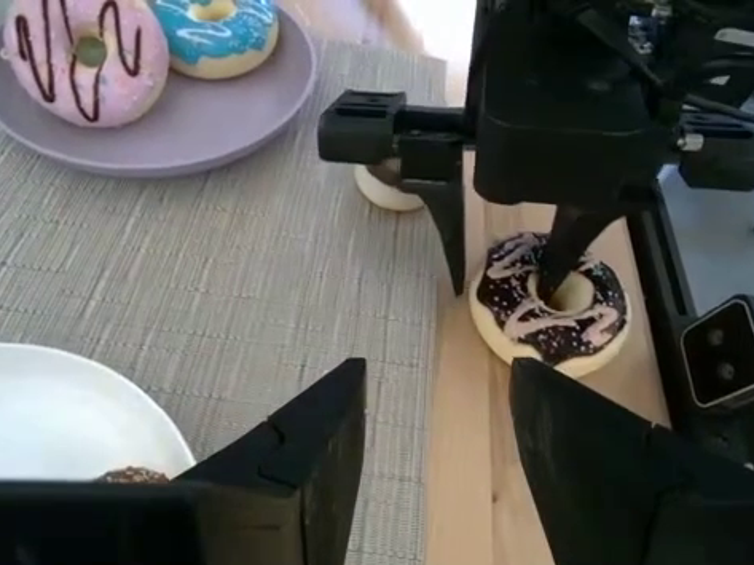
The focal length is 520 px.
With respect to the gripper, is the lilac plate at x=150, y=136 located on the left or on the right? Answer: Left
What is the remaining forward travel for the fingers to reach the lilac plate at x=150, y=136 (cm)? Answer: 22.7 centimeters
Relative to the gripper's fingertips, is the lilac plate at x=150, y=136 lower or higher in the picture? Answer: Higher
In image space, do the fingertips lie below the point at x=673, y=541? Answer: No
